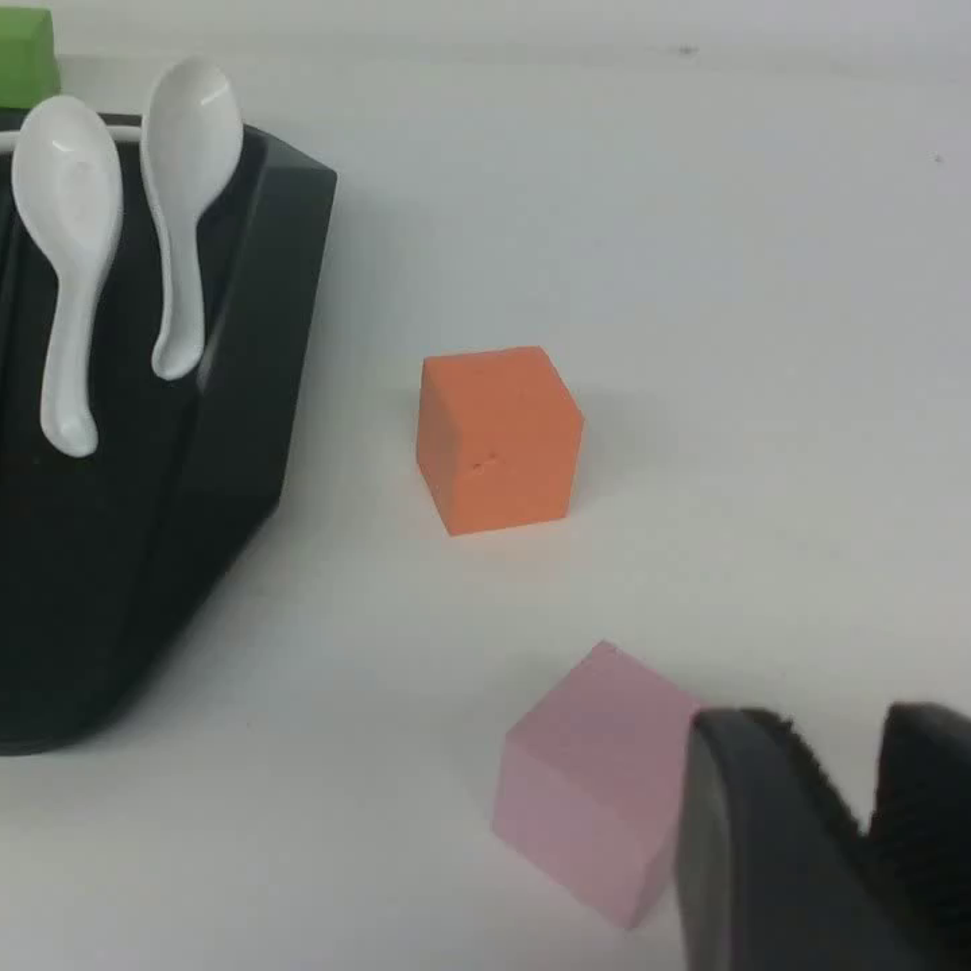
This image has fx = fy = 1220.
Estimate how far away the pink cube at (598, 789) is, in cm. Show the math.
Physical span: about 4.8 cm
Edges: (546, 872), (668, 681)
Span in the image = sqrt((668 - 546)^2 + (872 - 681)^2) = 227 px
Depth = focal length * physical span / span in the image = 1220 * 4.8 / 227 = 25.8 cm
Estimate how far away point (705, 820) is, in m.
0.095
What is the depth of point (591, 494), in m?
0.354
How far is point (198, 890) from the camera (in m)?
0.261
